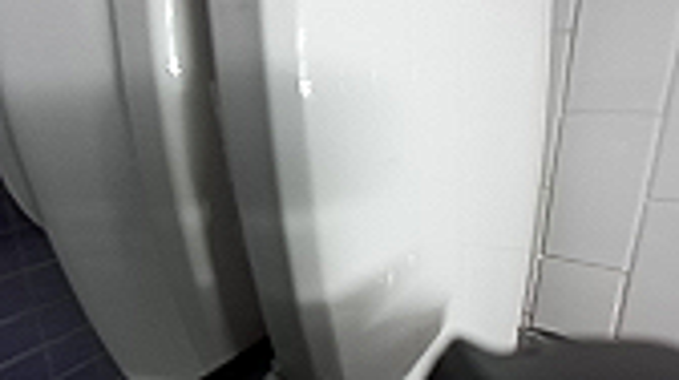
<question>What's the range from the camera to the point at 612,163?
A: 34.6 cm
B: 20.8 cm</question>
<answer>A</answer>
<question>How far is the point at 624,74 from me, looking through this camera?
A: 66.9 cm
B: 32.8 cm</question>
<answer>B</answer>
<question>I'd like the distance from the camera to the point at 579,111.
A: 17.3 cm
B: 35.3 cm
C: 147.8 cm
D: 72.3 cm</question>
<answer>B</answer>
<question>Work out how far the point at 612,204 is from the camera's viewpoint.
A: 35.2 cm
B: 23.1 cm
C: 53.8 cm</question>
<answer>A</answer>
<question>Does the gap between the lens and the point at 624,175 exceed 20 cm?
A: No
B: Yes</question>
<answer>B</answer>
